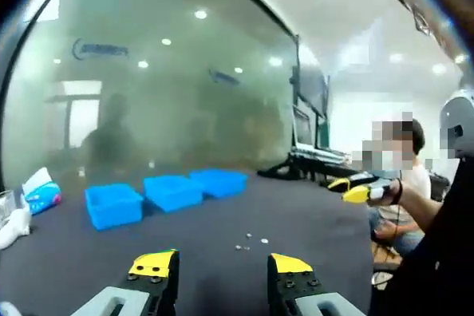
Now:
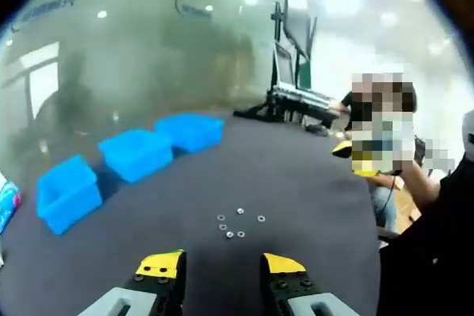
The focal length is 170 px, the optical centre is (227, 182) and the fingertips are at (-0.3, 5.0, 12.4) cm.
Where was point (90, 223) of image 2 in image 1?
[128, 228]
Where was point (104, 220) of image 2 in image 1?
[142, 229]
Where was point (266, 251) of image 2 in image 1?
[274, 253]
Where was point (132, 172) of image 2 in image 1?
[168, 203]
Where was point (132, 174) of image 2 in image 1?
[168, 204]
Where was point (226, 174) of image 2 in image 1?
[244, 213]
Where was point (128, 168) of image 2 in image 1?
[166, 199]
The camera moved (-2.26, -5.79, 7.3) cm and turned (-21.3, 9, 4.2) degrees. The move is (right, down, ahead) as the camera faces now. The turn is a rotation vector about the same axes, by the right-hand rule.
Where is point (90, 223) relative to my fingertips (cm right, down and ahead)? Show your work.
Match in image 1: (128, 228)
Lens distortion: large, but it mostly cancels out here
With the camera's turn undone = (128, 228) rotated by (21.3, -9, -4.2) degrees = (95, 174)
Shift in y = 174 - 223 = -49 px
Pixels from centre = 174 - 182 = -8 px
Depth = (focal length * move down - pixels from centre * move ahead) / shift = (170 * (-5.79) - (-8) * 7.3) / (-49) = (-984.3 - (-58.4)) / (-49) = -925.9 / (-49) = 18.9 cm
Right of the camera ~ -20.6 cm
Down from the camera ~ 6.1 cm
From the fingertips = (right, down, depth) - fingertips = (-20.6, 6.1, 18.9) - (-0.3, 5.0, 12.4) = (-20.3, 1.1, 6.5) cm
Between the fingers? no
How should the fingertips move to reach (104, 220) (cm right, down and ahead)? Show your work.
Match in image 1: (142, 229)
Lens distortion: large, but it mostly cancels out here
With the camera's turn undone = (142, 229) rotated by (21.3, -9, -4.2) degrees = (111, 173)
Shift in y = 173 - 220 = -47 px
Pixels from centre = 173 - 182 = -9 px
Depth = (focal length * move down - pixels from centre * move ahead) / shift = (170 * (-5.79) - (-9) * 7.3) / (-47) = (-984.3 - (-65.7)) / (-47) = -918.6 / (-47) = 19.5 cm
Right of the camera ~ -17.7 cm
Down from the camera ~ 5.6 cm
From the fingertips = (right, down, depth) - fingertips = (-17.7, 5.6, 19.5) - (-0.3, 5.0, 12.4) = (-17.4, 0.6, 7.1) cm
Between the fingers? no
